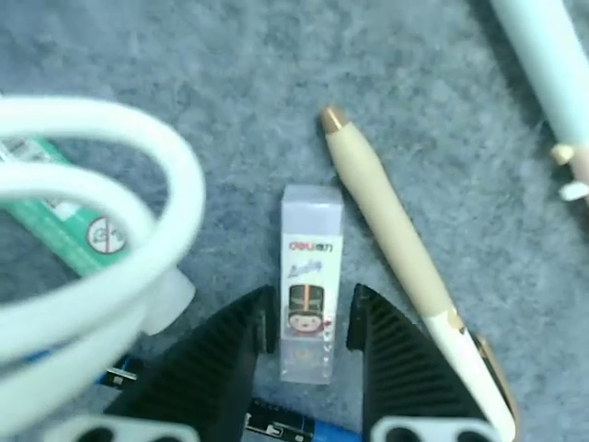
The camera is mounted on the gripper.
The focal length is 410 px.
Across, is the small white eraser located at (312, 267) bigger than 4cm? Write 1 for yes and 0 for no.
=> 0
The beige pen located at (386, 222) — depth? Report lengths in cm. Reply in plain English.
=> Close to 11.2cm.
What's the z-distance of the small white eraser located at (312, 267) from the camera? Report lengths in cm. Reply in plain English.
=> The camera is 10.9cm from the small white eraser located at (312, 267).
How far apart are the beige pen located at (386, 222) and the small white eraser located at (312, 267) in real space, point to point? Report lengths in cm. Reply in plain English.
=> That's roughly 2.4cm.
